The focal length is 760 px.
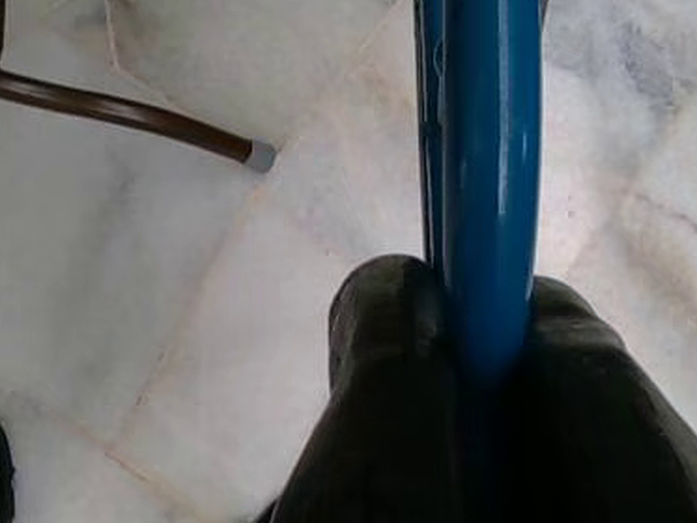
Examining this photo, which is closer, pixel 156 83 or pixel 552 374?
pixel 552 374

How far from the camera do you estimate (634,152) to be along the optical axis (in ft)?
2.272

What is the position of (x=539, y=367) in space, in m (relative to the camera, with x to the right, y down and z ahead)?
(0.018, 0.010, 0.070)

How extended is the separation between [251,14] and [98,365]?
1.115ft

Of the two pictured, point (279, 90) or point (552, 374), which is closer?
point (552, 374)

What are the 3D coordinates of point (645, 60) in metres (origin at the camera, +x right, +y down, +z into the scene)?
(0.275, -0.185, 0.707)

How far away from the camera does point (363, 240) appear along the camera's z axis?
0.662 meters

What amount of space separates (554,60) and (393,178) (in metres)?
0.188

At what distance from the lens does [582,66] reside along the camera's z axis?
70.3cm

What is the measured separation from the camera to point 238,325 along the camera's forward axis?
646mm

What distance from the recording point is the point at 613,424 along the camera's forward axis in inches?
2.41

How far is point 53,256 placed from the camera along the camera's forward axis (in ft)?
2.138

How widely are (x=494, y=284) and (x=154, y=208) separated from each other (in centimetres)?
61.8

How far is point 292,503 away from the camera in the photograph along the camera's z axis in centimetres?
6.1

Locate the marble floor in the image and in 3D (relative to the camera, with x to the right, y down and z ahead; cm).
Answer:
(122, 204), at (-19.6, -4.9, 66.0)

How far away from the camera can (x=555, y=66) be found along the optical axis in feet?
2.301

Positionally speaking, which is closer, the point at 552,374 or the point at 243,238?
the point at 552,374

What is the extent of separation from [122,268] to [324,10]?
29.3 cm

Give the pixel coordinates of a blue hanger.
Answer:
[492, 111]
